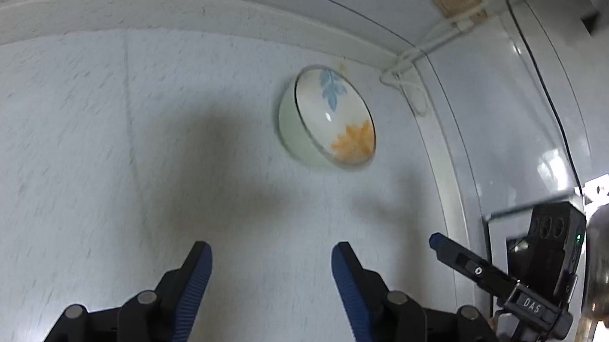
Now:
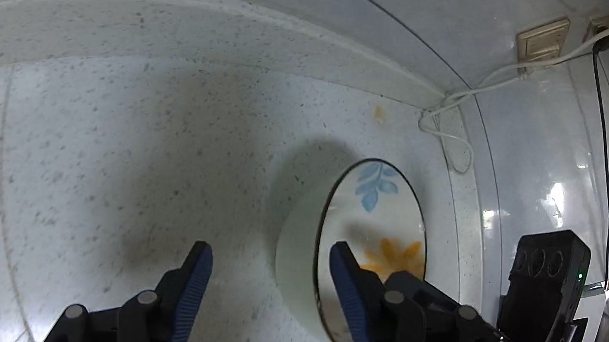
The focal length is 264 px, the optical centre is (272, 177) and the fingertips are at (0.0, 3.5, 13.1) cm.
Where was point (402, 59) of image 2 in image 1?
[351, 29]
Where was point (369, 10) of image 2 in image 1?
out of view
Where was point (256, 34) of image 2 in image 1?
[245, 17]
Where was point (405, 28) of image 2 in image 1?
[344, 8]
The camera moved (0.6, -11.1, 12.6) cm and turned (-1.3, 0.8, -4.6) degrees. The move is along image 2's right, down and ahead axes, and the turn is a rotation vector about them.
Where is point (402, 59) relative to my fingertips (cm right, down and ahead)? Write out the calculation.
In image 1: (351, 29)
Lens distortion: large, but it has little effect on this depth
Without the rotation = (351, 29) rotated by (1.3, -0.8, 4.6) degrees = (360, 28)
Shift in x = 360 - 402 = -42 px
Pixels from centre = 360 - 272 = 88 px
Depth = (focal length × move right - pixels from centre × move ahead) / shift = (264 × 0.6 - 88 × 12.6) / (-42) = (158.4 - 1108.8) / (-42) = -950.4 / (-42) = 22.6 cm
Right of the camera ≈ 13.1 cm
Down from the camera ≈ -12.0 cm
From the fingertips = (right, down, depth) - fingertips = (13.1, -12.0, 22.6) - (0.0, 3.5, 13.1) = (13.1, -15.5, 9.5) cm
Between the fingers? no
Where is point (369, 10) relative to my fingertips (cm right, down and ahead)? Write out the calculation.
In image 1: out of view, so can't triangulate
Estimated depth ≈ 14.6 cm
Right of the camera ≈ 6.6 cm
Down from the camera ≈ -11.4 cm
From the fingertips = (right, down, depth) - fingertips = (6.6, -11.4, 14.6) - (0.0, 3.5, 13.1) = (6.6, -14.9, 1.5) cm
Between the fingers? no
